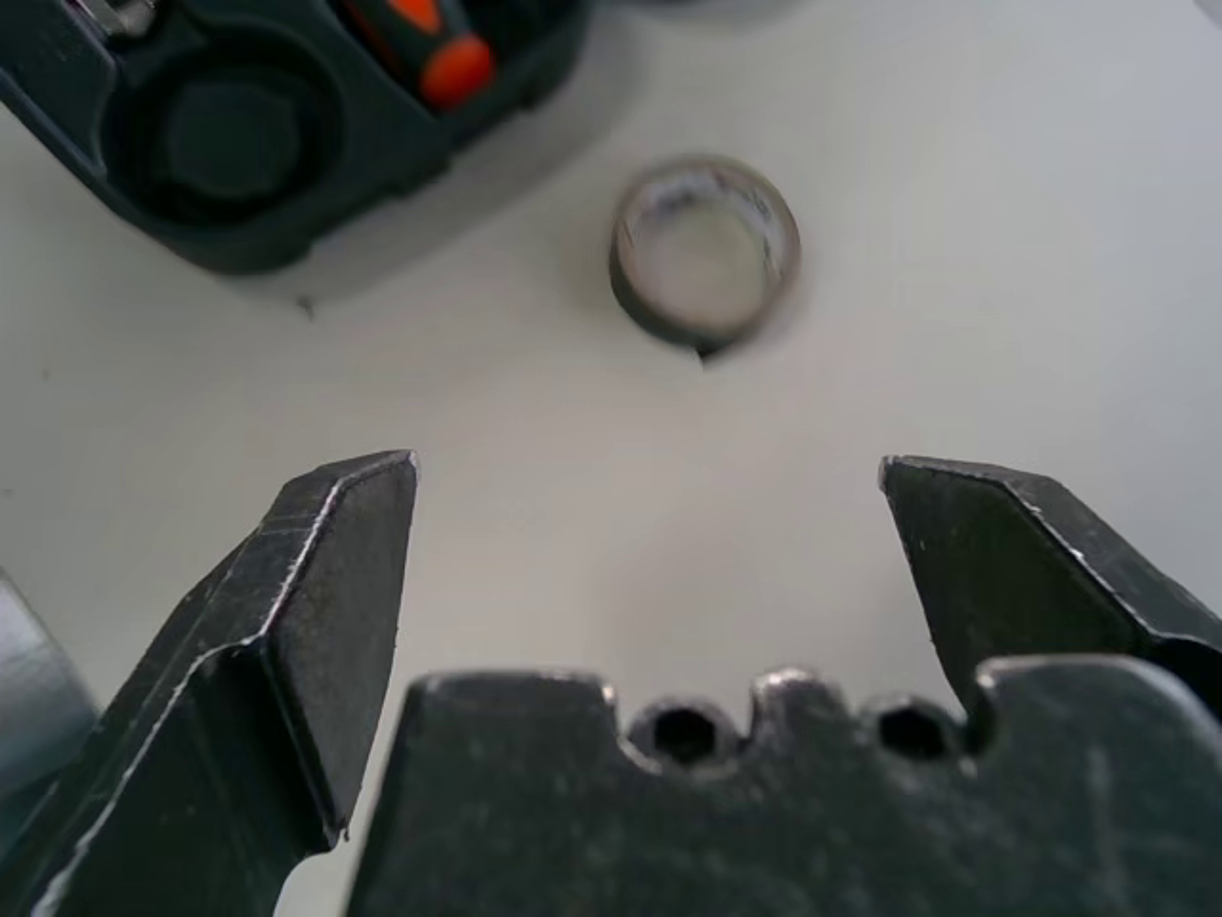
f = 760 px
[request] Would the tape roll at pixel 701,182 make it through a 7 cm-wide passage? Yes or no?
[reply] yes
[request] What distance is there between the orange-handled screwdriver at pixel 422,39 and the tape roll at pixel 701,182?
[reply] Around 8 cm, point to point.
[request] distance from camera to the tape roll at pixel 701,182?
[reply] Looks like 22 cm.
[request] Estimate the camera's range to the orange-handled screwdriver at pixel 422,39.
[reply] About 19 cm.
